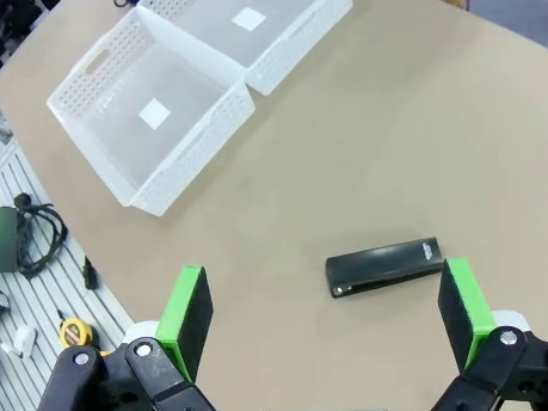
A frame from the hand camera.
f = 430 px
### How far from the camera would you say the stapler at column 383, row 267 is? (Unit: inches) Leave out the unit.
15.8

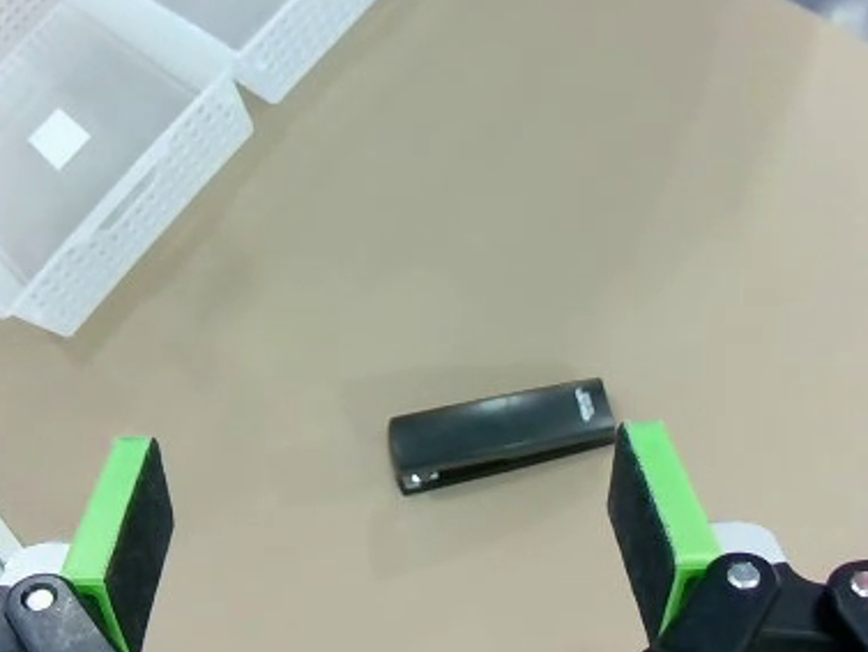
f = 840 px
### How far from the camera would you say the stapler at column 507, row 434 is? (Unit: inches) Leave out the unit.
15.8

